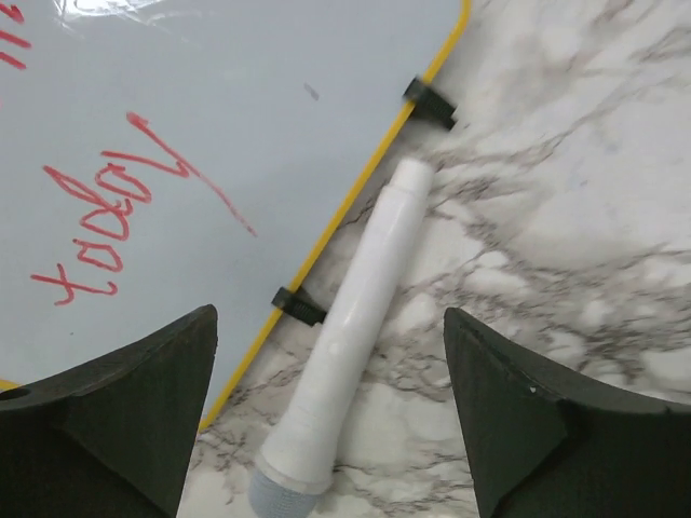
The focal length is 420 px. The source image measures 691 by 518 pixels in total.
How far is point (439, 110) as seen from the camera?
0.25m

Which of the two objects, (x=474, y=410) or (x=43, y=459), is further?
(x=474, y=410)

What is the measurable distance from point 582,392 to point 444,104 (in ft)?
0.69

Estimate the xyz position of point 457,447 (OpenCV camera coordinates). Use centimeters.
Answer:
(6.3, 10.6, 24.5)

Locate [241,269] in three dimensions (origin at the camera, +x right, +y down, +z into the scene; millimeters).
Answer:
(-67, 3, 264)

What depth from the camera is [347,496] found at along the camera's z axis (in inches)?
10.54

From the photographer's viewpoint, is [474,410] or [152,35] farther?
[152,35]

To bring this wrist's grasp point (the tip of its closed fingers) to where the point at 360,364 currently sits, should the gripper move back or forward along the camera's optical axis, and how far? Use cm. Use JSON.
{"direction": "forward", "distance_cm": 10.9}

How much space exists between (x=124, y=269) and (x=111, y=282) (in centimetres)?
1.1

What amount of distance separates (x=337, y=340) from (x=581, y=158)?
0.18 meters

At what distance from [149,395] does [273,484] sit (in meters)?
0.18

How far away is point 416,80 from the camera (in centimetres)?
24.6

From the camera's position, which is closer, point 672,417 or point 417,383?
point 672,417

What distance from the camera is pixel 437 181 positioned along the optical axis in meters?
0.28

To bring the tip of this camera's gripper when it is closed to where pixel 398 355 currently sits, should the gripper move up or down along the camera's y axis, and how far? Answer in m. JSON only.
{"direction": "down", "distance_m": 0.039}

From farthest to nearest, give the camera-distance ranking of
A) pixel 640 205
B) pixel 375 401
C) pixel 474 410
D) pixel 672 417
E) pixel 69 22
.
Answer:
1. pixel 375 401
2. pixel 640 205
3. pixel 69 22
4. pixel 474 410
5. pixel 672 417

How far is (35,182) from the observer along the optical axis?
21.9cm

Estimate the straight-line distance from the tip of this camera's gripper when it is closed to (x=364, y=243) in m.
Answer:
0.12

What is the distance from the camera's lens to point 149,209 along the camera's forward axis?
238 mm

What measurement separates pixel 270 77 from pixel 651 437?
233 millimetres

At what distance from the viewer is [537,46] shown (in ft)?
0.86

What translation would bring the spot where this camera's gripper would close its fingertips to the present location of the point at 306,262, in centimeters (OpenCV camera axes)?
(-2.1, -2.0, 12.4)

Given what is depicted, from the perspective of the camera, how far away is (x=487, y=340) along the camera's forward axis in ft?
0.36

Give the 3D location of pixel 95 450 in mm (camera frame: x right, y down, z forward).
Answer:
(-47, 34, 77)

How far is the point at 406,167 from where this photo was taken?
258 millimetres

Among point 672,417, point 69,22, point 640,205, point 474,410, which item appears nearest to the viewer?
point 672,417

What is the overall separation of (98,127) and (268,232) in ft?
0.34
